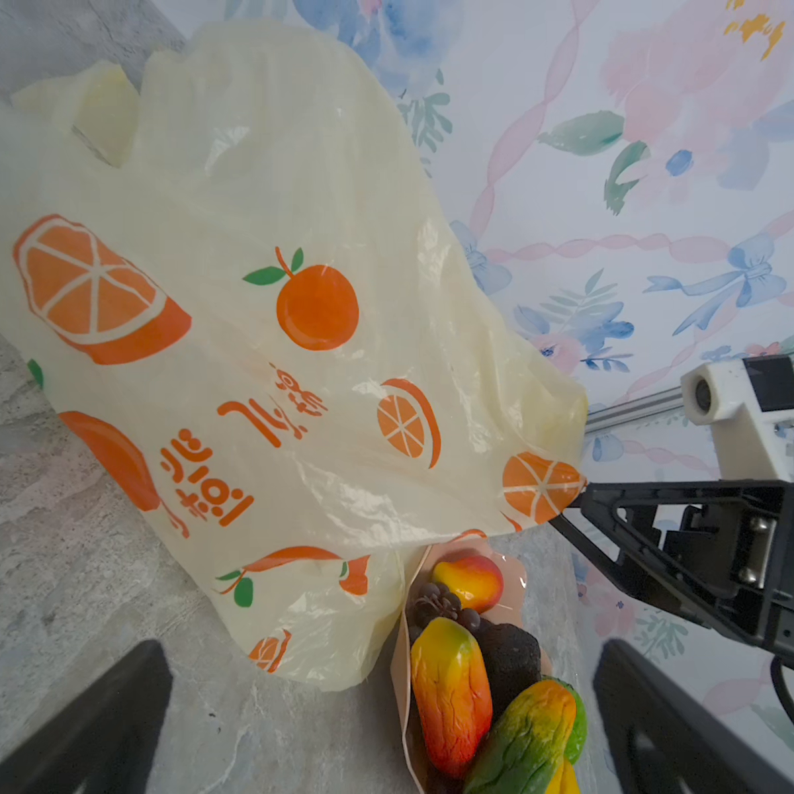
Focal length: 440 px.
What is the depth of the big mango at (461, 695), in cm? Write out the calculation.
True span ≈ 4.9 cm
Edges: (417, 705), (489, 689)
Apparent span = sqrt((489 - 417)^2 + (705 - 689)^2) = 74 px
Distance from the camera = focal length * true span / apparent span = 440 * 4.9 / 74 = 29.1 cm
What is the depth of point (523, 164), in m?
0.517
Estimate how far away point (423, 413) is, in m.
0.255
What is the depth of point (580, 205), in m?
0.558
